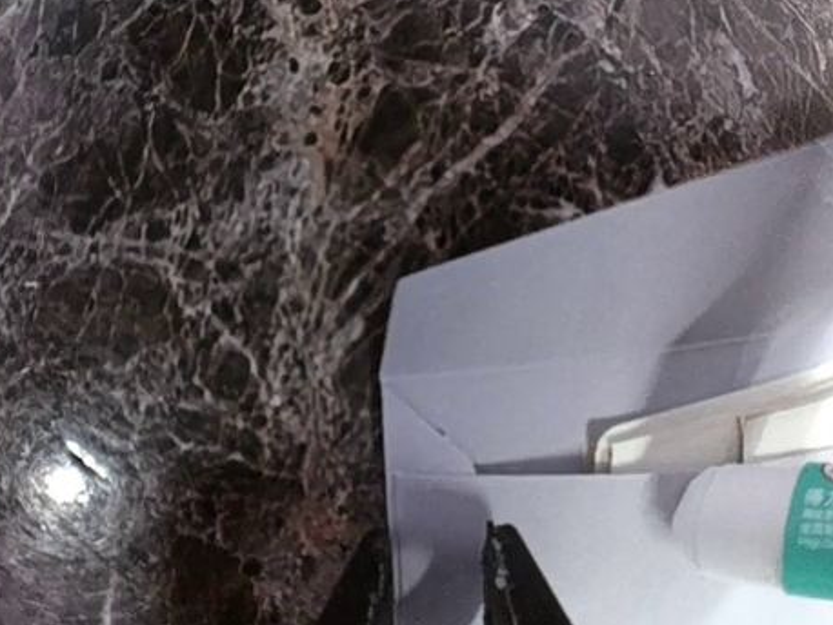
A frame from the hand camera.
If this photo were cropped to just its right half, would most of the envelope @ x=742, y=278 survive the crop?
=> yes
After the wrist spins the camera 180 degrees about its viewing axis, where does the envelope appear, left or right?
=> left
